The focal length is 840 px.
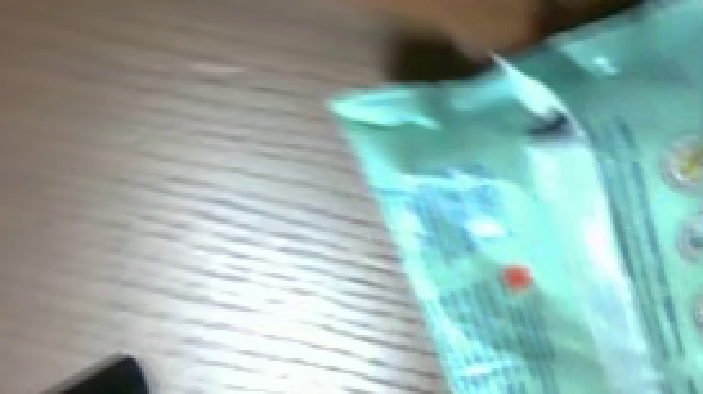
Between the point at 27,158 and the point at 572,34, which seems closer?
the point at 572,34

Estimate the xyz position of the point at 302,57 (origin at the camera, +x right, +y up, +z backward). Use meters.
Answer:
(-0.011, 0.033, -0.199)

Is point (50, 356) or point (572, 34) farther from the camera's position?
point (50, 356)

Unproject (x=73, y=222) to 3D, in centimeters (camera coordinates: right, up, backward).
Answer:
(-6.7, -0.6, -22.6)

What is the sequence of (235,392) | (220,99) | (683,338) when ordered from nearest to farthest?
(683,338), (220,99), (235,392)

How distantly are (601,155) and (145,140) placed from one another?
112 millimetres

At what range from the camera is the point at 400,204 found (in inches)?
6.86

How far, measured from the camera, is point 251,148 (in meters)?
0.209

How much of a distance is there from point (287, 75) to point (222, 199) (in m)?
0.036

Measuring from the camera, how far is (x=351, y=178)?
206 millimetres

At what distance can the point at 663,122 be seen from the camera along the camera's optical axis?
160 mm

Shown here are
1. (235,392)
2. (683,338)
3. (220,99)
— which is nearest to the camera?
(683,338)

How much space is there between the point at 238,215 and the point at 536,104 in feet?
0.276

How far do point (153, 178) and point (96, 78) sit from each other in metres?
0.027

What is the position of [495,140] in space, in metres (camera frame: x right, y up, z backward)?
(0.029, 0.011, -0.167)

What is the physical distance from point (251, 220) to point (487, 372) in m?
0.071

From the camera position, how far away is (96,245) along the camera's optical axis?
0.227m

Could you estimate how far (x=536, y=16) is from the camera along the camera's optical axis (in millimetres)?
183

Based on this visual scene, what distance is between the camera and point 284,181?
0.688ft

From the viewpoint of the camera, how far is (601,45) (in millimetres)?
169

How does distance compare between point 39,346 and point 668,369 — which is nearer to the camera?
point 668,369

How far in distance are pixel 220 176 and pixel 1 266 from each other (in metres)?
0.063

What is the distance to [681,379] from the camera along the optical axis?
174 millimetres
